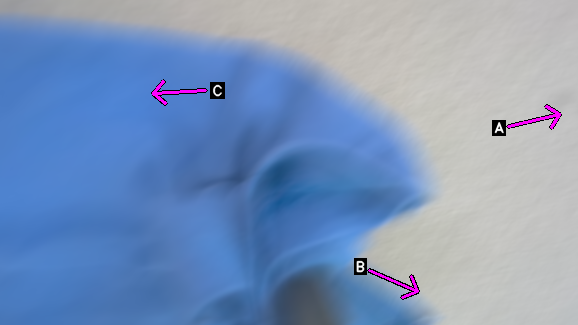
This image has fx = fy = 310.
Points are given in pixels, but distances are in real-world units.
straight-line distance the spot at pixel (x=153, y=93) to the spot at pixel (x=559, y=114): 18.6 centimeters.
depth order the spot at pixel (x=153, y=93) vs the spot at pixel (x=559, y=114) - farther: The spot at pixel (x=559, y=114).
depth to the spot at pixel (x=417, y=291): 15.4 centimeters.
